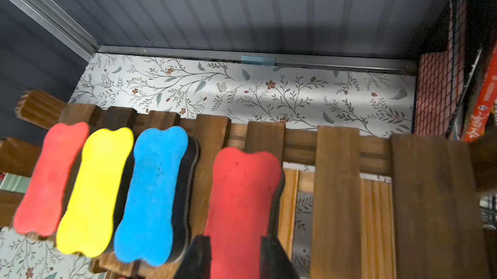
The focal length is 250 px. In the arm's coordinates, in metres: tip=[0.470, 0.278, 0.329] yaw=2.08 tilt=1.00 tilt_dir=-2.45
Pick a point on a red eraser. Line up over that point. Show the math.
Red eraser: pixel (38, 213)
Spot straight below the gripper: (253, 249)
Error right in the image ≈ -0.140 m
Error up in the image ≈ 0.018 m
Image right, in the arm's axes = (cos(yaw), sin(yaw)) = (cos(2.08), sin(2.08)) = (-0.487, 0.873)
Image up, in the arm's axes = (-sin(yaw), cos(yaw)) = (-0.873, -0.487)
Move = error right × image right + error up × image up = -0.140 × (-0.487, 0.873) + 0.018 × (-0.873, -0.487) = (0.052, -0.131) m
Goal = tip + move = (0.470, 0.278) + (0.052, -0.131) = (0.522, 0.147) m
Length of the move = √(0.052² + (-0.131)²) = 0.141 m
Already lined up (within 0.02 m)? 0.141 ≥ 0.02, so no
